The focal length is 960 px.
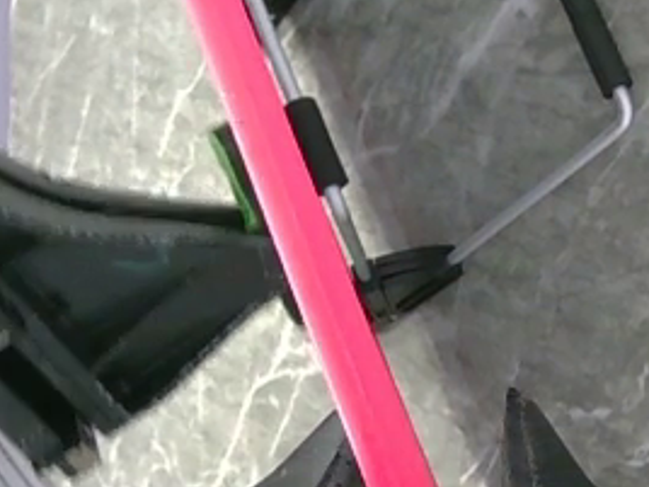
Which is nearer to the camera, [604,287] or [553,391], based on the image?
[604,287]

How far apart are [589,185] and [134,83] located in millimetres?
331

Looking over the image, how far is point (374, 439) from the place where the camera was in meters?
0.096

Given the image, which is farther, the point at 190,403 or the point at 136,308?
the point at 190,403

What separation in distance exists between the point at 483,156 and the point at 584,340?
0.261 feet

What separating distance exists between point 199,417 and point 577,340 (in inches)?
11.33

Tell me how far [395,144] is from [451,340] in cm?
8.4

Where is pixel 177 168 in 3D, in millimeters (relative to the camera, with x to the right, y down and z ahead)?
(-78, -40, 544)

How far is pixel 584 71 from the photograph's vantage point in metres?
0.312

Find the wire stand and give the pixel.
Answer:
(587, 23)

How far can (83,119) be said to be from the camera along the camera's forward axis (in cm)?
63.4

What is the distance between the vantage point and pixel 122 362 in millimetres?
302

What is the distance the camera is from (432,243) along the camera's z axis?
1.252ft

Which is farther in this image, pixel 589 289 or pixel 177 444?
pixel 177 444

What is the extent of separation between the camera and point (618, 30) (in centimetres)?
30.0

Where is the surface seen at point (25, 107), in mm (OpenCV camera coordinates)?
(-206, -94, 712)

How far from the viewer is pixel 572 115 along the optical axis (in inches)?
12.52

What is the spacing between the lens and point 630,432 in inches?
12.20
